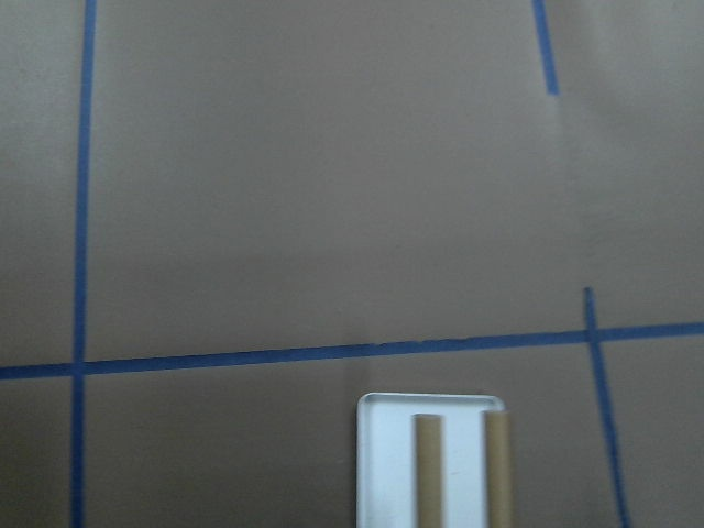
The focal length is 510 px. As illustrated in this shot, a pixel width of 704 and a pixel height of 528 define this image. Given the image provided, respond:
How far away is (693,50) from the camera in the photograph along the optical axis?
442 millimetres

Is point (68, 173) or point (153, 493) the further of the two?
point (68, 173)

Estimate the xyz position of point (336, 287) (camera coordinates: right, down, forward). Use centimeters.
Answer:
(-1.3, 1.7, 41.0)

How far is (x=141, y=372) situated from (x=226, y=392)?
6.9 cm

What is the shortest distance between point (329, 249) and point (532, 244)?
0.16 metres

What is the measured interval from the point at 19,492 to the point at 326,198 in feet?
1.07

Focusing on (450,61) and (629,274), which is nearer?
(629,274)

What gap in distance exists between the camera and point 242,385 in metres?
0.40

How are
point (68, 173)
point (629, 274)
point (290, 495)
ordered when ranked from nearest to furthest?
point (290, 495)
point (629, 274)
point (68, 173)

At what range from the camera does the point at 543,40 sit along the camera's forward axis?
447 mm

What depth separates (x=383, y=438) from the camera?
15.20 inches

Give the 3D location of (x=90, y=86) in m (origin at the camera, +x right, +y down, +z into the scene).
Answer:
(-0.230, -0.159, 0.448)

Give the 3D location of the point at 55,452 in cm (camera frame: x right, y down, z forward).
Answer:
(-22.8, 14.2, 39.1)

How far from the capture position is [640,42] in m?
0.44

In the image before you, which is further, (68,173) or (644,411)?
(68,173)

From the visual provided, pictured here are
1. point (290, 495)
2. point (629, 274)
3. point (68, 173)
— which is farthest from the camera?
point (68, 173)

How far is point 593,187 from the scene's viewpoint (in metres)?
0.42

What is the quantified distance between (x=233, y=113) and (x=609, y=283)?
13.39 inches

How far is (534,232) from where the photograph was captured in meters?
0.41

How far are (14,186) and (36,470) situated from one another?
0.23m

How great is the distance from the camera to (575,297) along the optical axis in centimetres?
40.3

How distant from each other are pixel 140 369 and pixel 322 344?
0.14m

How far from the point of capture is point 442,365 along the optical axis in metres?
0.40
